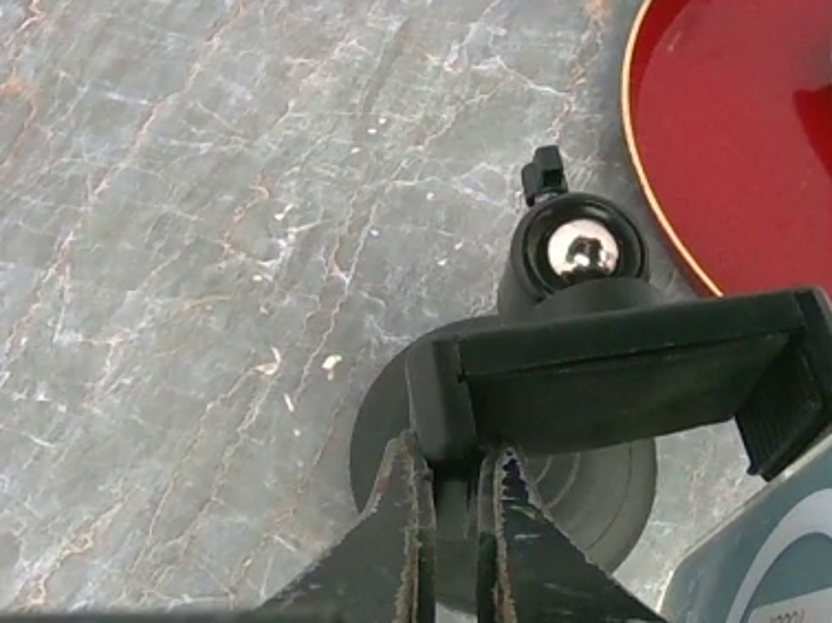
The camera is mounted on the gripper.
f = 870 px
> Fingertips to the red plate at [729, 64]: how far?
33.2 cm
